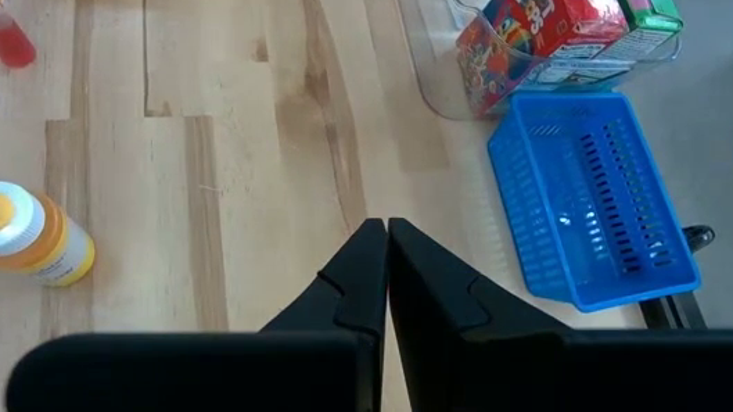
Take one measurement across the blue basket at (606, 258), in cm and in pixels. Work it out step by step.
Actual span ≈ 11.6 cm
Edge pixels: (507, 218), (658, 176)
Apparent span = √((658 - 507)² + (218 - 176)²) = 157 px
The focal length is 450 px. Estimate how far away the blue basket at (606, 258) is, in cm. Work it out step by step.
Depth = focal length × actual span / apparent span = 450 × 11.6 / 157 = 33.2 cm
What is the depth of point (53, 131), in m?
0.280
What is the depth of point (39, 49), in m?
0.296
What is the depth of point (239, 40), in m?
0.342
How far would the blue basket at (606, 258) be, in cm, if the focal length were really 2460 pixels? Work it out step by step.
Depth = focal length × actual span / apparent span = 2460 × 11.6 / 157 = 181.8 cm
